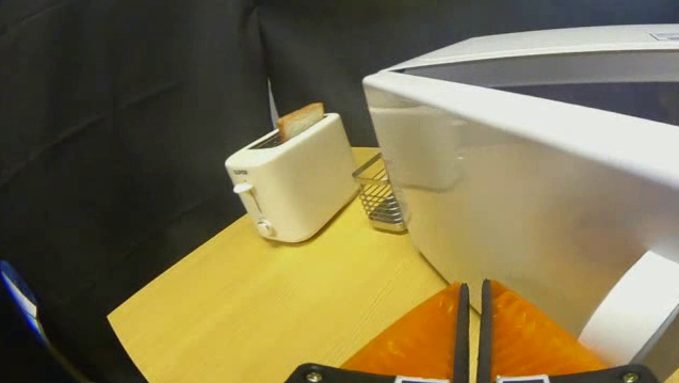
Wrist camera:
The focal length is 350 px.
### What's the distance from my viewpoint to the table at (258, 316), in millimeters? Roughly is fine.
roughly 432mm

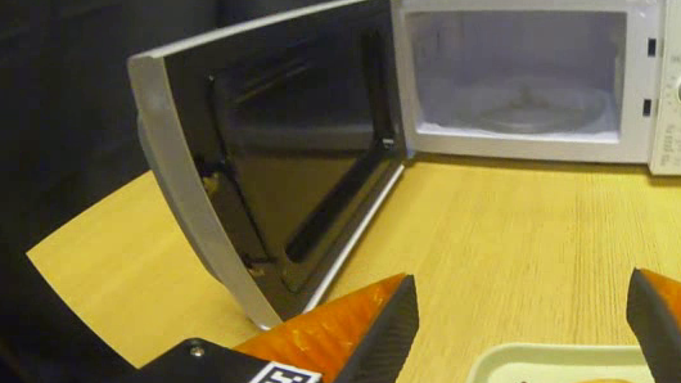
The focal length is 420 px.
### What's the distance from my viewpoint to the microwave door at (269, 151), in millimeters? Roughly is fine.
roughly 295mm

